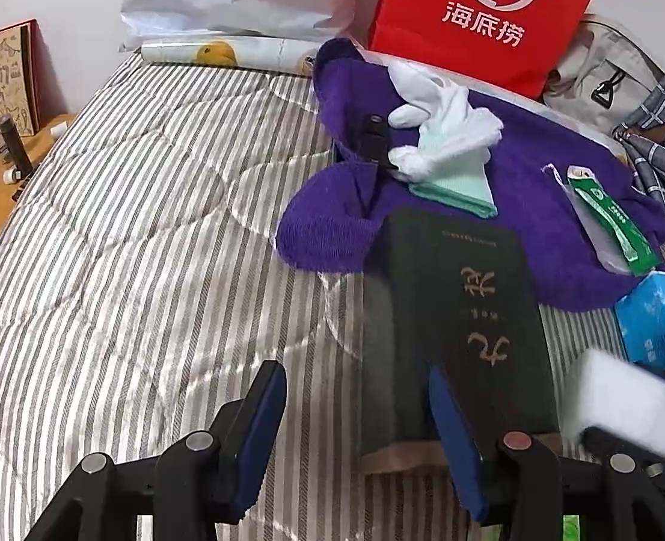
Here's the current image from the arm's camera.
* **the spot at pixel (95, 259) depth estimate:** 20.0 cm
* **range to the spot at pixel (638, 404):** 14.2 cm
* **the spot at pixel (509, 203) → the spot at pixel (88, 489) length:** 32.1 cm
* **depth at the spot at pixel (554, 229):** 27.8 cm
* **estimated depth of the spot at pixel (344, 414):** 17.9 cm
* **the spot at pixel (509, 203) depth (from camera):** 28.3 cm
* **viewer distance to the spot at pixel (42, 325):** 16.8 cm
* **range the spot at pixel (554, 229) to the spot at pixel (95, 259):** 35.1 cm
